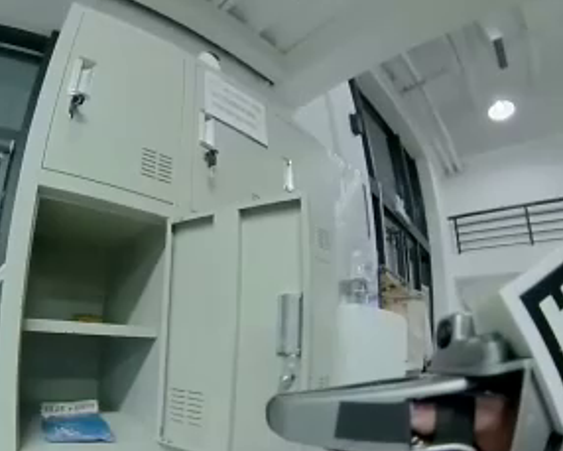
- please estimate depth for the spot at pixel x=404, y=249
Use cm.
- 447.5 centimetres
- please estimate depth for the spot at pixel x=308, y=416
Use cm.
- 13.7 centimetres
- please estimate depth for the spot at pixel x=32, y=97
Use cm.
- 109.2 centimetres
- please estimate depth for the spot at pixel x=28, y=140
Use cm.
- 38.2 centimetres
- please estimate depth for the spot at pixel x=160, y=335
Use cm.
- 50.4 centimetres
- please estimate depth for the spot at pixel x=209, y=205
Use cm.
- 64.4 centimetres
